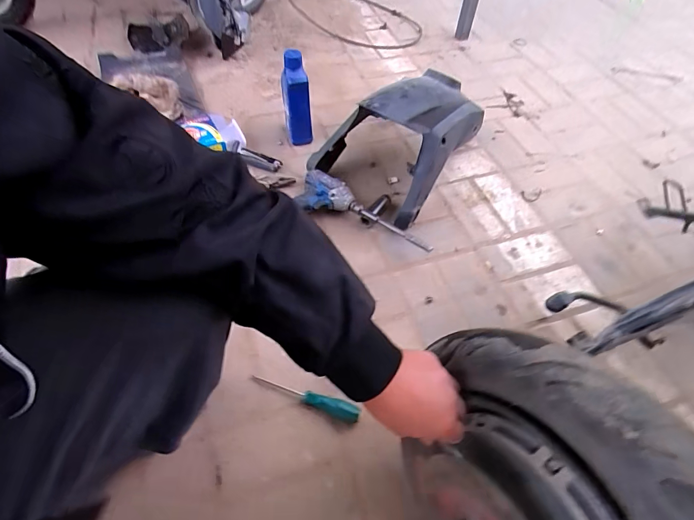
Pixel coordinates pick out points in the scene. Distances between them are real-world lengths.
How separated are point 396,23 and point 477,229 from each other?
758 mm

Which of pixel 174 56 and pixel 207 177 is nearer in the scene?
pixel 207 177

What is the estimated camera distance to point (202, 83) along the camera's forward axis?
3.399 feet

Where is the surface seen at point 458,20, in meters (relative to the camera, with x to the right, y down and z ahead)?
(0.351, -0.755, 1.192)

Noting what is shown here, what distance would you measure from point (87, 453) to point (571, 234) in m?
0.913

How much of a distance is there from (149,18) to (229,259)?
1.200 meters

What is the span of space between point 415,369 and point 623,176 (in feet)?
2.976

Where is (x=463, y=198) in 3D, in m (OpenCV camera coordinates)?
(0.269, -0.141, 0.872)

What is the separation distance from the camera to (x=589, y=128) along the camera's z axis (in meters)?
1.046

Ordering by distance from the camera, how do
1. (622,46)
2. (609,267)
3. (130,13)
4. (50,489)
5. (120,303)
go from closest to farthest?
(120,303), (50,489), (609,267), (130,13), (622,46)

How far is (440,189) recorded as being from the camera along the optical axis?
0.896 meters

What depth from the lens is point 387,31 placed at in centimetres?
116.5

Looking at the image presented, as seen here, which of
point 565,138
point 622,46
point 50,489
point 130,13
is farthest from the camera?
point 622,46

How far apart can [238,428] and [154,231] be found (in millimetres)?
444

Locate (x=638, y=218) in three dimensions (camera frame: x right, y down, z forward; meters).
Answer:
(0.672, -0.096, 0.873)

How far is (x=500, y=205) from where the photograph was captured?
2.881 ft

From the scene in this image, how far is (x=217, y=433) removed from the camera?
0.585 metres

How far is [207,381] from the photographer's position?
290 mm

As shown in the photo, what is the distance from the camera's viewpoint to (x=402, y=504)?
54.1 cm

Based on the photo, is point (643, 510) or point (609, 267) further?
point (609, 267)

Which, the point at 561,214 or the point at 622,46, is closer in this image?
the point at 561,214

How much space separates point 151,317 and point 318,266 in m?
0.127

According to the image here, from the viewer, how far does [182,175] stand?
0.267 metres
